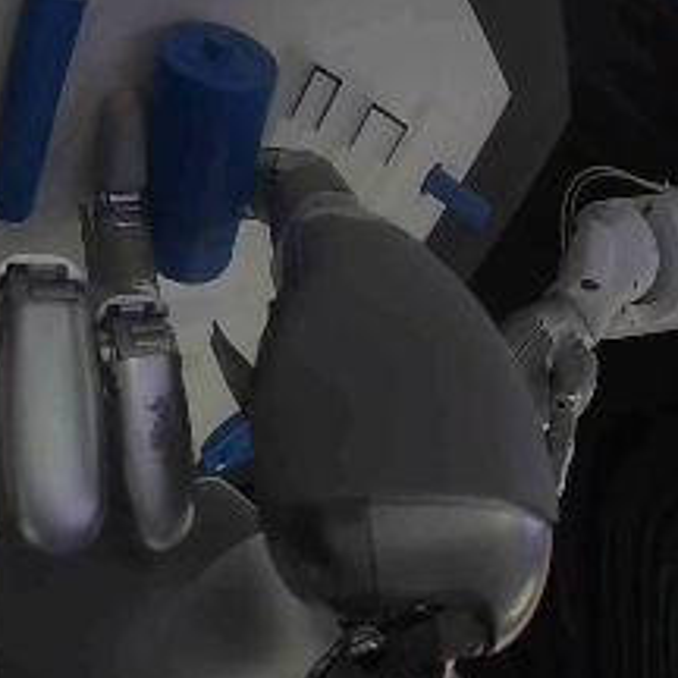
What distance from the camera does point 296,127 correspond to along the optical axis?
0.494 feet

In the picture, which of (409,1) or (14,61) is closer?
(14,61)

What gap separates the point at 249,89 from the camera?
3.59 inches

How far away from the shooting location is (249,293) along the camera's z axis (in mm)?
220

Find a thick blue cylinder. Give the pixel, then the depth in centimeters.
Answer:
(205, 139), 9.4 centimeters

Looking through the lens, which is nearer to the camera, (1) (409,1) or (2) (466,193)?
(1) (409,1)

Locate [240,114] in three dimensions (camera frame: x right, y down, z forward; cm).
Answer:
(-2.2, -4.3, 9.3)

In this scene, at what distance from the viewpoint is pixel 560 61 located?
17.34 inches

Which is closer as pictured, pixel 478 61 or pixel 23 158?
pixel 23 158

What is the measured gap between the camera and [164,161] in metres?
0.097

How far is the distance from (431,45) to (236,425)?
0.825 ft

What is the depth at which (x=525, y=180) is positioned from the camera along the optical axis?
2.136 feet

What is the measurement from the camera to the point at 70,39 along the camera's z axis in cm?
6.5

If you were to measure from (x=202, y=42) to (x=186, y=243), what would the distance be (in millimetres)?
45

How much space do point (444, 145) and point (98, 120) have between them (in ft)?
0.797

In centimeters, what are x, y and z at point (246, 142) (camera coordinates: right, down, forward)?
(-2.2, -4.0, 10.0)

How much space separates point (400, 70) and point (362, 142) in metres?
0.049

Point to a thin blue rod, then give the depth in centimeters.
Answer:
(32, 89), 6.5 centimeters

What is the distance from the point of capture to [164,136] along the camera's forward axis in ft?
0.308
